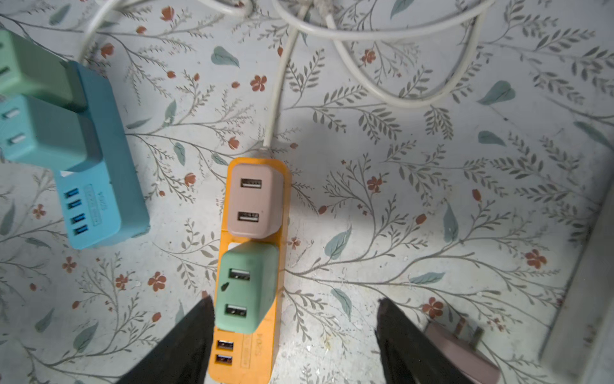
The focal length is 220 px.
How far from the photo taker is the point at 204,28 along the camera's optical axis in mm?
223

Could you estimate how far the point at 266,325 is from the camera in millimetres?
159

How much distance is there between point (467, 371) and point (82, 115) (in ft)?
1.165

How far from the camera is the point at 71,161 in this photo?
164 mm

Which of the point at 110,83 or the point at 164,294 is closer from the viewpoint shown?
the point at 164,294

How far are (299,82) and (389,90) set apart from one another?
0.084 meters

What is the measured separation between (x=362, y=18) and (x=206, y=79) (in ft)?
0.535

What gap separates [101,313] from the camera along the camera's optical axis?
20.2 cm

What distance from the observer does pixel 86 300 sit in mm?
205

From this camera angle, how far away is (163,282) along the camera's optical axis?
0.657ft

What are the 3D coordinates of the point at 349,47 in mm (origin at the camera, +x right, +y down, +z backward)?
(52, -126, -207)

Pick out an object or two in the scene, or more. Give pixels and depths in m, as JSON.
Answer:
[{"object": "pink plug", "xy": [254, 201], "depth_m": 0.123}, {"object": "green plug", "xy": [247, 289], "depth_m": 0.118}, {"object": "orange power strip", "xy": [262, 349], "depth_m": 0.158}]

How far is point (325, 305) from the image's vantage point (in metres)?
0.186

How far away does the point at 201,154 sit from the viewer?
0.209 m

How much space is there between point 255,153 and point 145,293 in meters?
0.159

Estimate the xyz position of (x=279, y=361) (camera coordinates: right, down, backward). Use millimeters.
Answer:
(-14, 140, -184)

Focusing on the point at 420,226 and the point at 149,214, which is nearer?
the point at 420,226
